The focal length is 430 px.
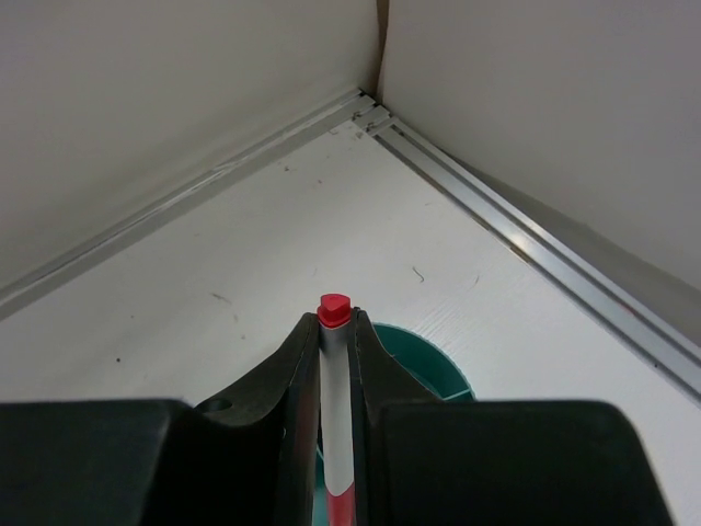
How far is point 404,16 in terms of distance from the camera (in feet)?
1.631

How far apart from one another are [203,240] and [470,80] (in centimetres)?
34.1

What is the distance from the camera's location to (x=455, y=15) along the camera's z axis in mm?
445

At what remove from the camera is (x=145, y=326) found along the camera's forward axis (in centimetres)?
41.6

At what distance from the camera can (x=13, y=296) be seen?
44.2 cm

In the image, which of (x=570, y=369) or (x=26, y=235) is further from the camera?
(x=26, y=235)

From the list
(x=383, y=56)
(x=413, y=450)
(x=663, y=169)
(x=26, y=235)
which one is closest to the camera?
(x=413, y=450)

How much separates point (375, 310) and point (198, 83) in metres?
0.294

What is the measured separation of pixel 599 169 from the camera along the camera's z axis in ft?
1.355

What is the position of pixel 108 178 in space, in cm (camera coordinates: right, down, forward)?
(-25.9, -9.4, 45.6)

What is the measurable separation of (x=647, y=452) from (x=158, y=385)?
41.5 cm

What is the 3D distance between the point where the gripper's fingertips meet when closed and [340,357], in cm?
1.2

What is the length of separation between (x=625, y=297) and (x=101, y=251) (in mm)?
551

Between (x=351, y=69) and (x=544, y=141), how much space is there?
0.271m

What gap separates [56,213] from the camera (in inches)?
17.43

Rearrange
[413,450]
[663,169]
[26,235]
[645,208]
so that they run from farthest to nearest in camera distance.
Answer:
1. [26,235]
2. [645,208]
3. [663,169]
4. [413,450]

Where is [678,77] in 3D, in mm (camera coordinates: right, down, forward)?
(247, -143, 325)

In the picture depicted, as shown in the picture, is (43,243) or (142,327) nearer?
(142,327)

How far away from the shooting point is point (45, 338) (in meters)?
0.413

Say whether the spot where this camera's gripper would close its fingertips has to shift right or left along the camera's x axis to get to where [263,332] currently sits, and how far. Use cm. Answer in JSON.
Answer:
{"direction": "left", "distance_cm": 7.9}

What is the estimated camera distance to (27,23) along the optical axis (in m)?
0.318

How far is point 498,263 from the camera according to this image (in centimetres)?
44.1

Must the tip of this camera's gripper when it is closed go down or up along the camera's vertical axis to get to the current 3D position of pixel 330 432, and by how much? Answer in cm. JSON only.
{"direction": "down", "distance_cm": 4.3}

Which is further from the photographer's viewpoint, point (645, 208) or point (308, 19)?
point (308, 19)

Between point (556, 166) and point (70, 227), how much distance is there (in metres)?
0.523

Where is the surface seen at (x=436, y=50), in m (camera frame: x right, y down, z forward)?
(0.095, -0.244, 0.488)

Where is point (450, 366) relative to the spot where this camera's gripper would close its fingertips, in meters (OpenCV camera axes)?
(0.071, 0.049, 0.143)
